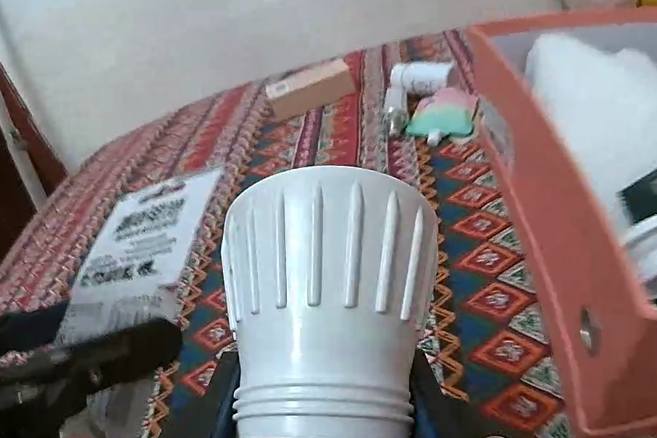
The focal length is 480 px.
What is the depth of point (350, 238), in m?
0.085
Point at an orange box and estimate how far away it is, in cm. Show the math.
Location: (310, 88)
Edge pixels: (269, 103), (351, 72)
Apparent span = sqrt((351 - 269)^2 + (103 - 72)^2) = 88 px
Physical span: about 12.8 cm
Distance from the camera = focal length * physical span / apparent span = 480 * 12.8 / 88 = 69.8 cm
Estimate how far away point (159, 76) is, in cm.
94.8
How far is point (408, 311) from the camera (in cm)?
8.8
